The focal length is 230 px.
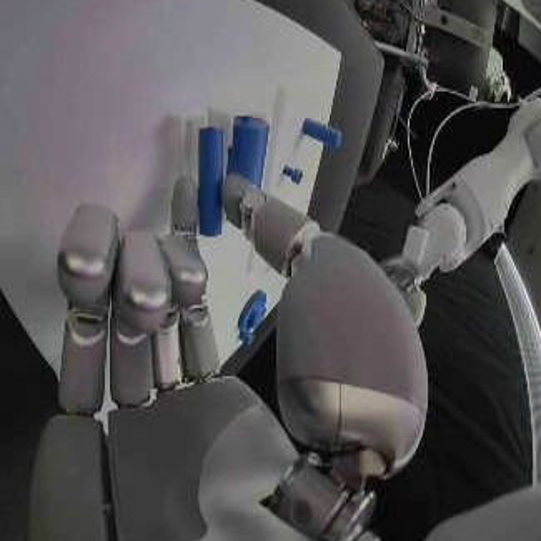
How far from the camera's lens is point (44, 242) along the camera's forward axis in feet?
0.235

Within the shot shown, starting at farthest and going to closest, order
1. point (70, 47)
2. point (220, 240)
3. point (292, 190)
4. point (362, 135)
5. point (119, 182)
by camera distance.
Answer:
1. point (362, 135)
2. point (292, 190)
3. point (220, 240)
4. point (119, 182)
5. point (70, 47)

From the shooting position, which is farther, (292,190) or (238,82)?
(292,190)

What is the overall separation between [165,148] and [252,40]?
0.093 meters

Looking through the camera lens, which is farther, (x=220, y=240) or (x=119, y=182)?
(x=220, y=240)

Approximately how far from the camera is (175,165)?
125 mm

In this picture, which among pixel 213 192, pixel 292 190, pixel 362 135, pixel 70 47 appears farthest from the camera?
pixel 362 135

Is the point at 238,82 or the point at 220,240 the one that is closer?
the point at 238,82

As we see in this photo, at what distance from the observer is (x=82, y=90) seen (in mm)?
61

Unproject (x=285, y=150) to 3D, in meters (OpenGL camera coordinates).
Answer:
(0.019, 0.101, -0.226)

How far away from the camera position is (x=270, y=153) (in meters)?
0.204

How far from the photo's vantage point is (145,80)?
0.279 feet

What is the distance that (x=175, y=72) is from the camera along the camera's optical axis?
96 millimetres

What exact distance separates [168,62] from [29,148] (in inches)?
3.16

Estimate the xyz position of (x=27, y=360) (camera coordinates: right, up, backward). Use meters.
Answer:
(-0.149, -0.052, -0.081)

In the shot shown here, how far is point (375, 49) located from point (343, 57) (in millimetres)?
228

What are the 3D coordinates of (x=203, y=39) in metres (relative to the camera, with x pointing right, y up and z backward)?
(-0.034, 0.110, -0.100)

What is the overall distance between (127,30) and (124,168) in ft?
0.194

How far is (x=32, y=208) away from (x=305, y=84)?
251mm

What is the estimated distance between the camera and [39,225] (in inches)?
2.63

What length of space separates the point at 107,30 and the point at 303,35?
0.607 feet

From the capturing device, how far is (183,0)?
78 mm

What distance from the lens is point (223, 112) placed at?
0.139m
